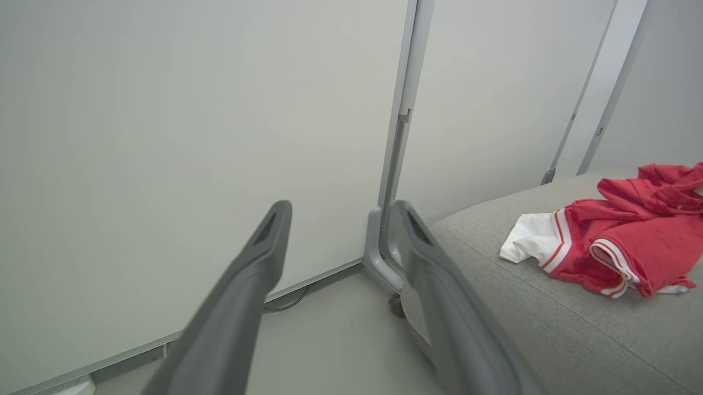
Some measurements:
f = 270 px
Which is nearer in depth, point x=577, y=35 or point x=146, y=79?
point x=146, y=79
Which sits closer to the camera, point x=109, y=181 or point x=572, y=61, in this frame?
point x=109, y=181
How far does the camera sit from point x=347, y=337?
roughly 63.4 cm
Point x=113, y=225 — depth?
roughly 39.5 cm
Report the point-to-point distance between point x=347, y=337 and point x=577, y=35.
roughly 136.0 cm
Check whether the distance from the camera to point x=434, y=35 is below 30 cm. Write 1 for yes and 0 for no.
0
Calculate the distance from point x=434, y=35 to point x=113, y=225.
roughly 71.7 cm
